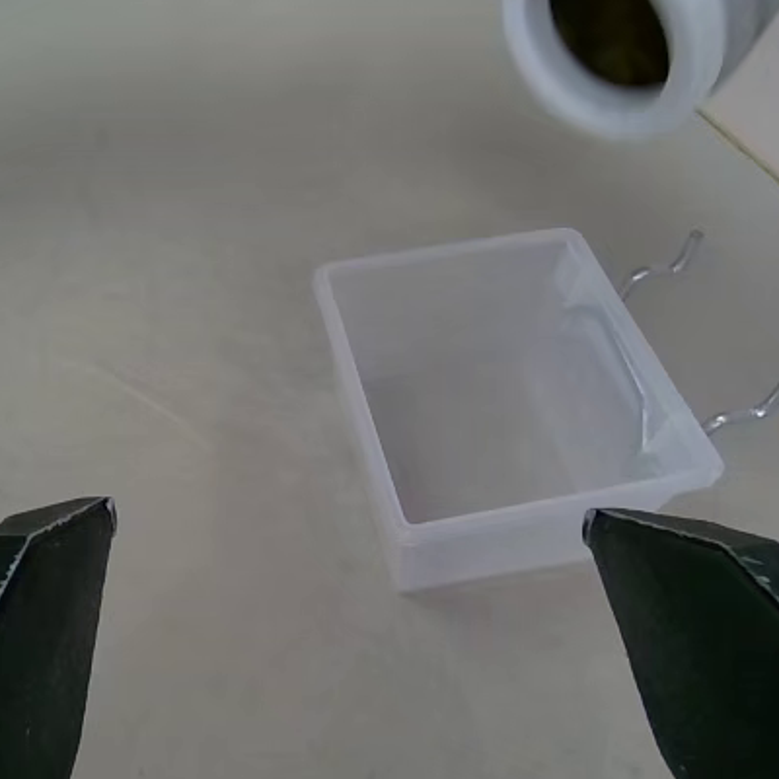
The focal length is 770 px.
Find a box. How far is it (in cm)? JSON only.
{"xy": [509, 408], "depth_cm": 22.9}
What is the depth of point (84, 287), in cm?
26.1
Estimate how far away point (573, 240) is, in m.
0.222
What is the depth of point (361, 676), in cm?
17.9
